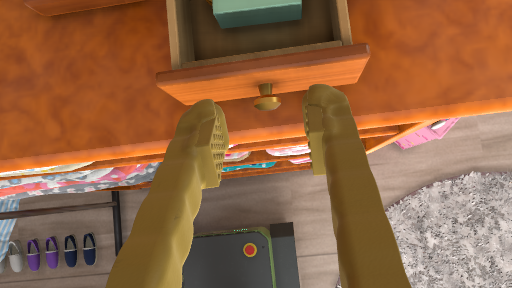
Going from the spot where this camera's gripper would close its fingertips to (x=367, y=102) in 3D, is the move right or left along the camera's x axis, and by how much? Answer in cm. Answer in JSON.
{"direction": "right", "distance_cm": 6.6}

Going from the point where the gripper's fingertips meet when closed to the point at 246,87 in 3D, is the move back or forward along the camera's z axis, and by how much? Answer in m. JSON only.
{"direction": "forward", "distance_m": 0.033}

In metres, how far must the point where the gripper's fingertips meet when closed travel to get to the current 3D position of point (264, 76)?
0.027

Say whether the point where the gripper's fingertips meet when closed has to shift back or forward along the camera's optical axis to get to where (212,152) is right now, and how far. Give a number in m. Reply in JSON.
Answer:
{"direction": "back", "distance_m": 0.030}

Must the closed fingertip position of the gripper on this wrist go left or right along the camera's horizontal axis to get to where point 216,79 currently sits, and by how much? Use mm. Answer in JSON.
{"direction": "left", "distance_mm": 22}

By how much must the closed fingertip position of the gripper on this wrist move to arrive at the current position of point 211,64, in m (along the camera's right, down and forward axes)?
(-0.025, -0.027, 0.013)

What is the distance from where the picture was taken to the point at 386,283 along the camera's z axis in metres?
0.074

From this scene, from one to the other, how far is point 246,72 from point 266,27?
0.053 metres

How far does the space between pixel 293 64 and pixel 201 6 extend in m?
0.082

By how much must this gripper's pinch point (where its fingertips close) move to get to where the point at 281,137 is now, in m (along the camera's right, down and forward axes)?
(0.013, 0.006, 0.087)

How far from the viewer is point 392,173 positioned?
1604mm

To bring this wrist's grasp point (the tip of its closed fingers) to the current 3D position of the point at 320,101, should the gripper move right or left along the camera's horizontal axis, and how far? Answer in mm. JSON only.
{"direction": "right", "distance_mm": 21}

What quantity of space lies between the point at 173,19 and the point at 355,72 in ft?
0.310

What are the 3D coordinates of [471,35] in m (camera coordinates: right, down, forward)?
(0.133, -0.067, 0.246)

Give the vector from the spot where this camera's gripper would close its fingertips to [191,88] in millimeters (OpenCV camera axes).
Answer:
(-36, -18, 23)

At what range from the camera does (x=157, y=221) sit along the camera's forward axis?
0.340 ft

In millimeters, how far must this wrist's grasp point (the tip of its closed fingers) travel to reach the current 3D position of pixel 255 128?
83

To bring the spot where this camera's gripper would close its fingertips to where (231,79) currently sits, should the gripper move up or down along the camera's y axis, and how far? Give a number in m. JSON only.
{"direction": "up", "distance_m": 0.021}

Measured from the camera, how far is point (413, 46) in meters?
0.249

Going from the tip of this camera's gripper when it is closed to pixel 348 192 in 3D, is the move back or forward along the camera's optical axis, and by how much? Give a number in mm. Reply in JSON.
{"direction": "back", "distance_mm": 72}
